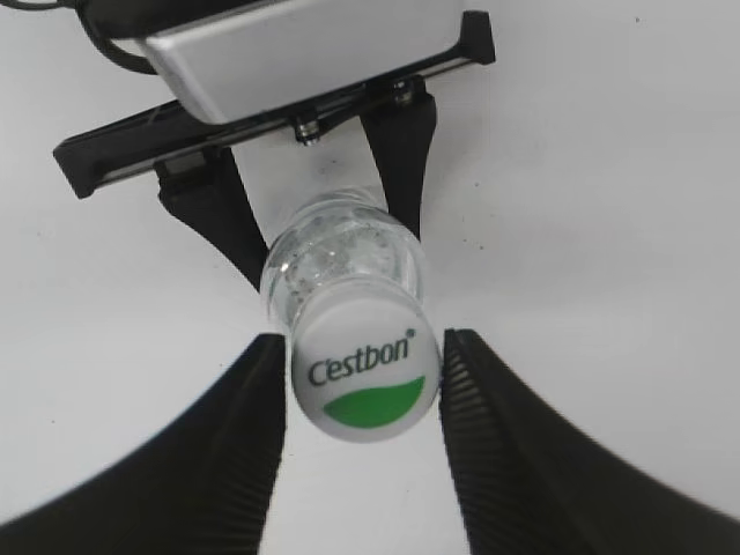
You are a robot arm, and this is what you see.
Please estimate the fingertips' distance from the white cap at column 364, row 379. I'd put it at 0.5 centimetres.
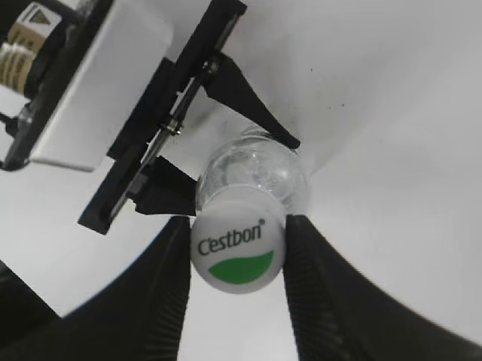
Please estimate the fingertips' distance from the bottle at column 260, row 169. I'd put it at 3.6 centimetres.
